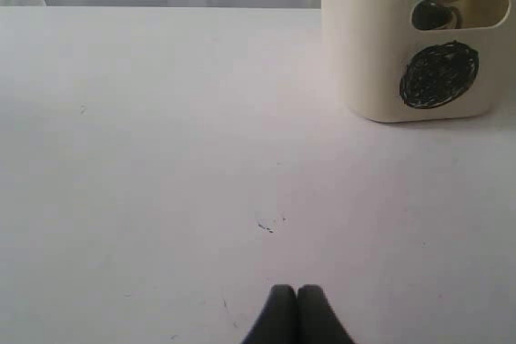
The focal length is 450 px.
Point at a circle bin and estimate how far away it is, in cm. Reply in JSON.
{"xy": [428, 65], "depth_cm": 38.2}
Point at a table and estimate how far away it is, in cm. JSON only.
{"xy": [136, 183], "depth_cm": 37.3}
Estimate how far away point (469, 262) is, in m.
0.31
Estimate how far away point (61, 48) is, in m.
0.57
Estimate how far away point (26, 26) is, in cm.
62.0
